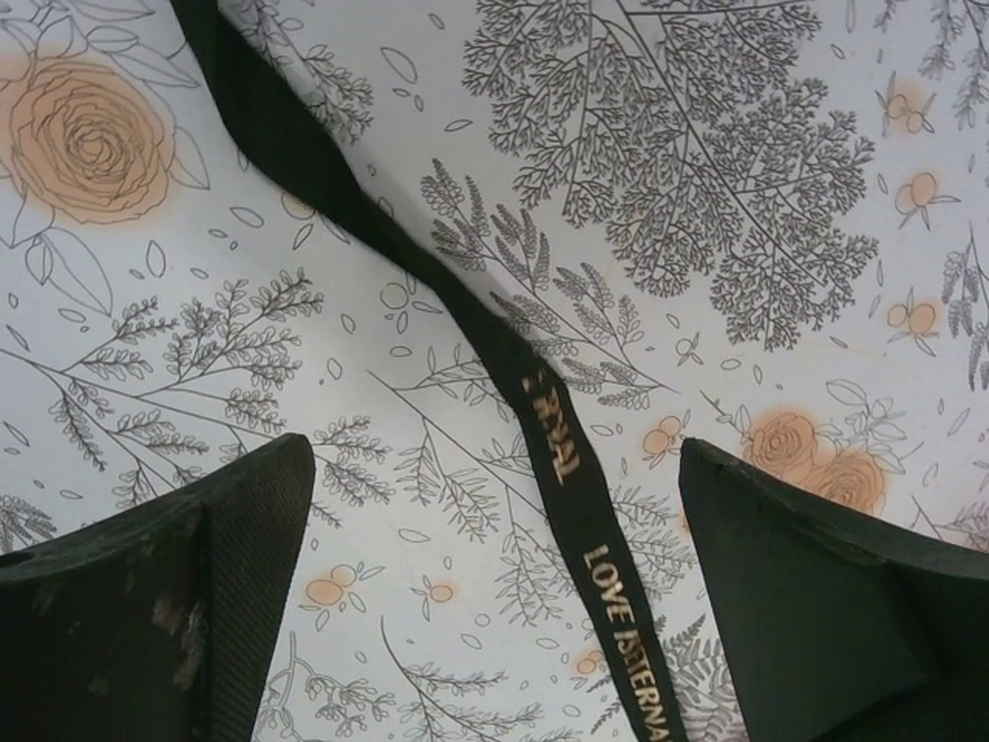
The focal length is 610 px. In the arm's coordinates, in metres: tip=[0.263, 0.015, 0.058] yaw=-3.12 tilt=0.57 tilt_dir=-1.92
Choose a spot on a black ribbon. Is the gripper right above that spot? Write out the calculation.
Black ribbon: at (266, 119)
Spot straight below the gripper: (459, 380)
Error right in the picture ≈ -0.050 m
Error up in the picture ≈ 0.077 m
Picture right, in the arm's axes = (cos(yaw), sin(yaw)) = (cos(-3.12), sin(-3.12)) = (-1.000, -0.022)
Picture up, in the arm's axes = (-sin(yaw), cos(yaw)) = (0.022, -1.000)
Move = error right × picture right + error up × picture up = -0.050 × (-1.000, -0.022) + 0.077 × (0.022, -1.000) = (0.052, -0.076) m
New position = tip + move = (0.263, 0.015) + (0.052, -0.076) = (0.315, -0.061) m
Length of the move = √(0.052² + (-0.076)²) = 0.092 m
Lined up (within 0.02 m)? 0.092 ≥ 0.02, so no
